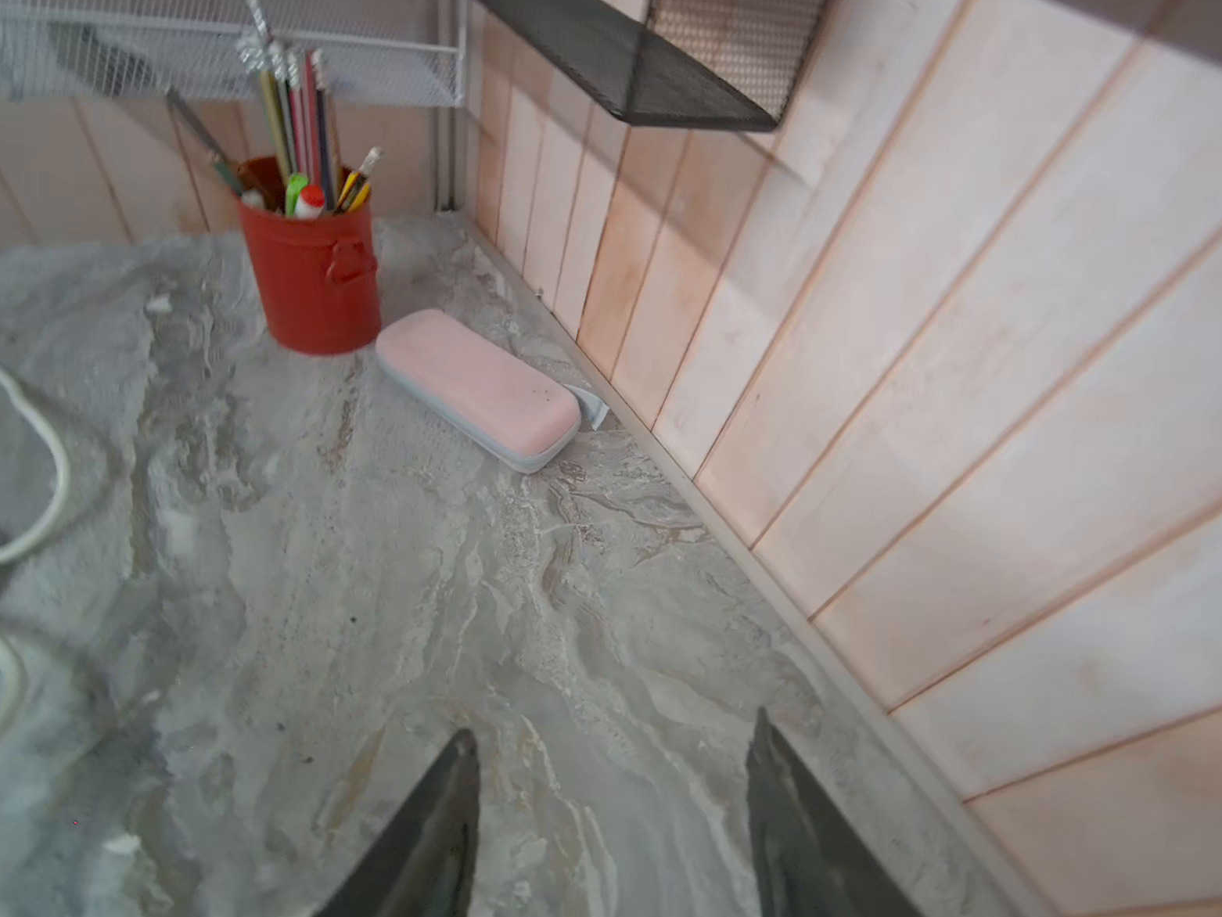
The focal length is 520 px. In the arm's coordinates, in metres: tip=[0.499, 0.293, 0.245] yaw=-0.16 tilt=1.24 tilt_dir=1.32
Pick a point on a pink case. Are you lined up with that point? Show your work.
Pink case: pixel (506, 404)
Where the gripper would land if lowered vertically: (504, 908)
Error right in the image: about -0.049 m
Error up in the image: about 0.279 m
Image right, in the arm's axes = (cos(yaw), sin(yaw)) = (cos(-0.16), sin(-0.16)) = (0.987, -0.159)
Image up, in the arm's axes = (-sin(yaw), cos(yaw)) = (0.159, 0.987)
Move = error right * image right + error up * image up = -0.049 * (0.987, -0.159) + 0.279 * (0.159, 0.987) = (-0.004, 0.283) m
Goal = tip + move = (0.499, 0.293) + (-0.004, 0.283) = (0.495, 0.576) m
Distance to move = sqrt((-0.004)^2 + 0.283^2) = 0.283 m
Lined up (within 0.02 m)? 0.283 >= 0.02, so no
